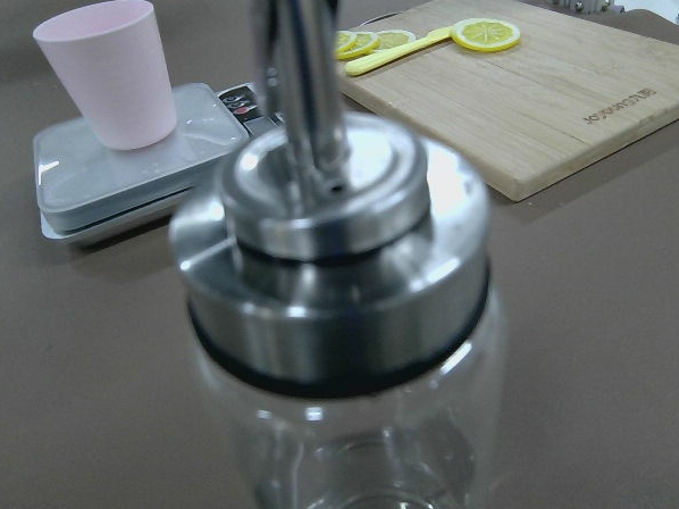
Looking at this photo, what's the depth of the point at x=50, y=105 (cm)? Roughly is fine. Estimated at 57 cm.
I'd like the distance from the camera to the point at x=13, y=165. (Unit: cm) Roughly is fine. 48 cm or so.
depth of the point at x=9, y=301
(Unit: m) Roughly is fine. Somewhere near 0.33 m.
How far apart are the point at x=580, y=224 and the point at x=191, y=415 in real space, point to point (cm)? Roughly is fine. The distance is about 24 cm.
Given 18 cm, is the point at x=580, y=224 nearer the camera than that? no
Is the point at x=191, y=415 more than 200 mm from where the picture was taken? yes
